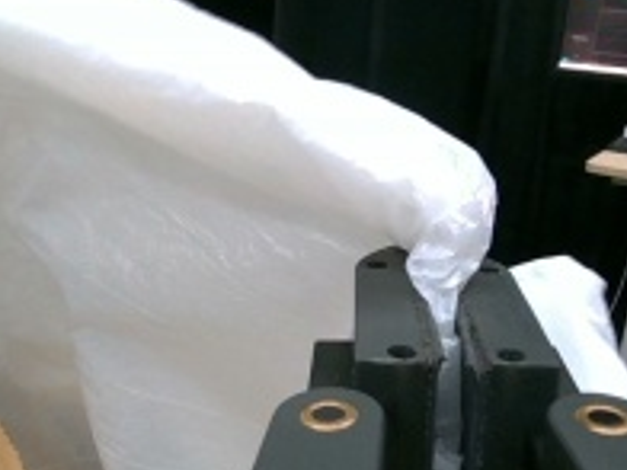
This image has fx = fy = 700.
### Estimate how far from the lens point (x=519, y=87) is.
2.01 m

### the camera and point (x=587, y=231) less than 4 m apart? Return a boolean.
True

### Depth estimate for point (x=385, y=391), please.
0.08 m

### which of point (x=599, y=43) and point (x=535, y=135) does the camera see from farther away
Point (x=535, y=135)

